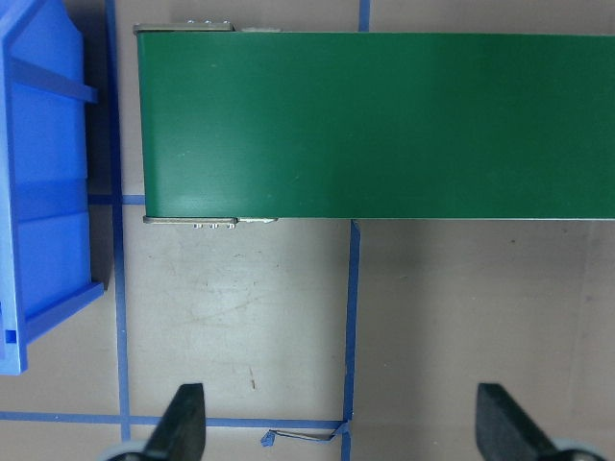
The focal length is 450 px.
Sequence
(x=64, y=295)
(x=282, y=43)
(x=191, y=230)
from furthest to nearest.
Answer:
(x=191, y=230), (x=64, y=295), (x=282, y=43)

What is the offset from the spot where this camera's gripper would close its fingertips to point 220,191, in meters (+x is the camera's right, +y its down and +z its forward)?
(-0.088, -0.092, 0.216)

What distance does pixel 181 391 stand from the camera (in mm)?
138

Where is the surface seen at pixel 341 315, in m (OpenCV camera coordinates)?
(0.033, 0.087, 0.465)

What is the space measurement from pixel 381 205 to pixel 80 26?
331mm

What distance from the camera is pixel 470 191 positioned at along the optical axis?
377 mm

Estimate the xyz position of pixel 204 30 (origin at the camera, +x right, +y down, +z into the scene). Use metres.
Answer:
(-0.085, -0.163, 0.358)

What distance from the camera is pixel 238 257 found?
456 millimetres

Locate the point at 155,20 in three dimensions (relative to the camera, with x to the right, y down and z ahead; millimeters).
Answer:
(-147, -201, 421)

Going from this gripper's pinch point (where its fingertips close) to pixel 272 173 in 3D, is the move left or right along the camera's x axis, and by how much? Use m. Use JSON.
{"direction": "left", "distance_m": 0.044}

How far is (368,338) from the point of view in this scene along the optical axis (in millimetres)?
469

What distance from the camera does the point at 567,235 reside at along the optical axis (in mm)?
453

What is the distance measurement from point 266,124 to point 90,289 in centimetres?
23.8

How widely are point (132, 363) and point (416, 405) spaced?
1.009 feet

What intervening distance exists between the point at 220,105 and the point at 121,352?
0.931ft

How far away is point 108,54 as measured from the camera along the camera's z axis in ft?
1.40

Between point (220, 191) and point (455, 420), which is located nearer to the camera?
point (220, 191)

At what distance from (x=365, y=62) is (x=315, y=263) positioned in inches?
7.82

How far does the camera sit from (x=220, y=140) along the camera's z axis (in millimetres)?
372

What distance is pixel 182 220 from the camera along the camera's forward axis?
37.9cm

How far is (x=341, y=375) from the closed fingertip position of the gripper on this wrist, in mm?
330

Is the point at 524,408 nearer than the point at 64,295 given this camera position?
No

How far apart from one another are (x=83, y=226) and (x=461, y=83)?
37.1 cm

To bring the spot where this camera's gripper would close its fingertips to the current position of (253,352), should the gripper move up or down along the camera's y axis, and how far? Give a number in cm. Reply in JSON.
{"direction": "down", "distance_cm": 7.0}

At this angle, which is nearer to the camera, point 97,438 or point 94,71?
point 94,71

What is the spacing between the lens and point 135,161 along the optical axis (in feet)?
1.45

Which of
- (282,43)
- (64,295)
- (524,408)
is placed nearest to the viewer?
(282,43)
